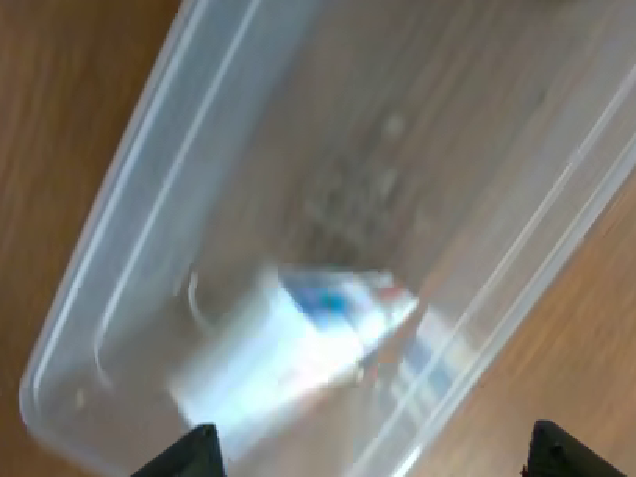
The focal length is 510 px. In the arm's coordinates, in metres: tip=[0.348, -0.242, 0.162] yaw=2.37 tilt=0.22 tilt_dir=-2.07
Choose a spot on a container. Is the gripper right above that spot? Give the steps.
Container: pixel (403, 130)
Where the gripper would land: (398, 257)
Gap right in the picture ~ 0.002 m
Gap up in the picture ~ 0.063 m
Picture right, in the arm's axes = (cos(yaw), sin(yaw)) = (cos(2.37), sin(2.37)) = (-0.717, 0.697)
Picture up, in the arm's axes = (-sin(yaw), cos(yaw)) = (-0.697, -0.717)
Move = gap right * picture right + gap up * picture up = 0.002 * (-0.717, 0.697) + 0.063 * (-0.697, -0.717) = (-0.045, -0.044) m
Target = tip + move = (0.348, -0.242) + (-0.045, -0.044) = (0.303, -0.286) m
Distance to move = sqrt((-0.045)**2 + (-0.044)**2) = 0.063 m
Lined up (within 0.02 m)? 0.063 >= 0.02, so no
